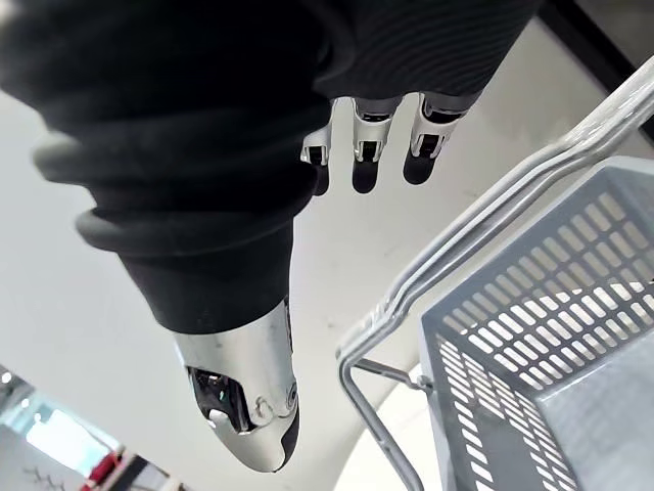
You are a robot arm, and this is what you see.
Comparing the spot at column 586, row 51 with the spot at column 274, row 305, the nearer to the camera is the spot at column 274, row 305.
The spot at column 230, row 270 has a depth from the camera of 6.2 centimeters.
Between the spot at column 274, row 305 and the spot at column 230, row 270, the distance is 1.6 centimeters.
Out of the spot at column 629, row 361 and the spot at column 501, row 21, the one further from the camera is the spot at column 629, row 361.
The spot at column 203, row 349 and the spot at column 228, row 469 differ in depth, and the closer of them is the spot at column 203, row 349.
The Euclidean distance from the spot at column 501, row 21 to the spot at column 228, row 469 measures 82.0 centimeters.
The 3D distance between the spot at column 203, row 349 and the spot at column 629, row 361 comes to 42.5 centimeters.
